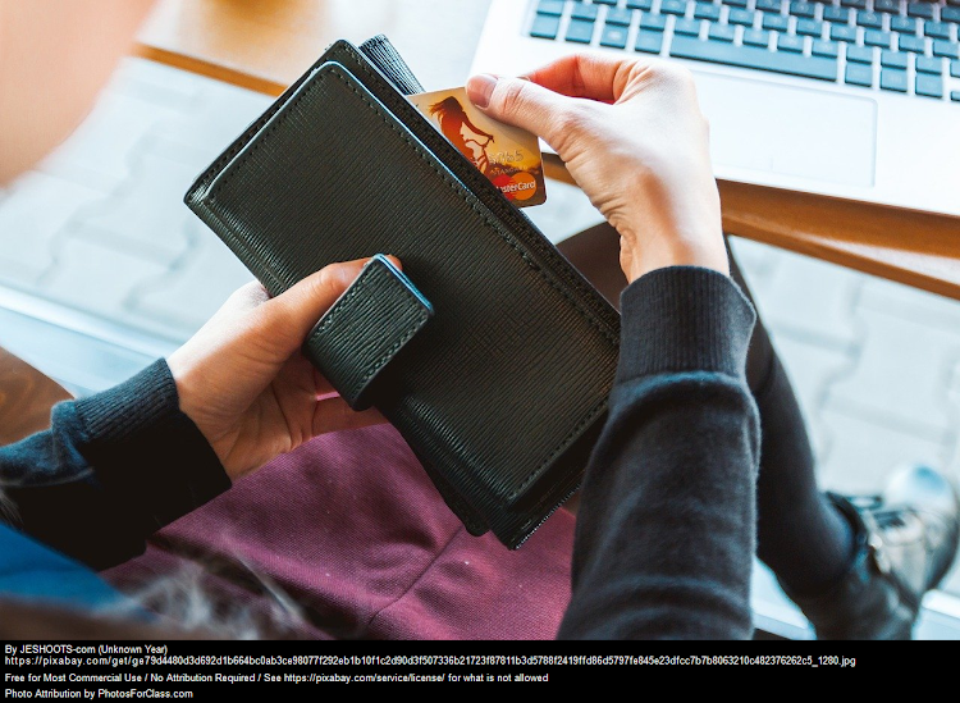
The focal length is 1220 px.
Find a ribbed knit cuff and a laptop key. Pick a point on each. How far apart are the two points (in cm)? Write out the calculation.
Ribbed knit cuff: pixel (149, 448), depth ≈ 53.3 cm
Laptop key: pixel (754, 58), depth ≈ 57.8 cm
Gap across the image ≈ 32.9 cm
Depth gap = 57.8 − 53.3 = 4.5 cm
Total distance = √(gap across the image² + depth gap²) = √(32.9² + 4.5²) = 33.2 cm
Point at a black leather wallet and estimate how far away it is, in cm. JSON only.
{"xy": [451, 302], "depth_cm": 50.8}
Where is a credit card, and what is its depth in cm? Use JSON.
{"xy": [488, 145], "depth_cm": 54.5}
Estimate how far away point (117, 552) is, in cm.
53.4
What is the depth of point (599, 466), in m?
0.477
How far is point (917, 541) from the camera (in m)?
0.749
